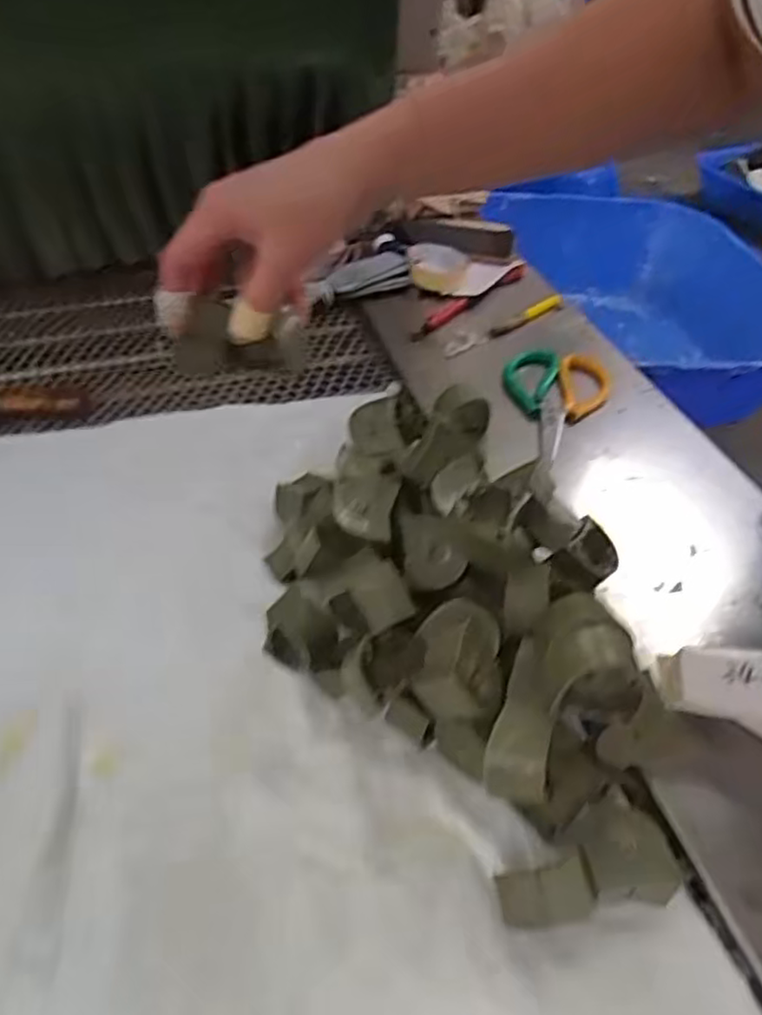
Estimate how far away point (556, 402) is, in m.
0.660
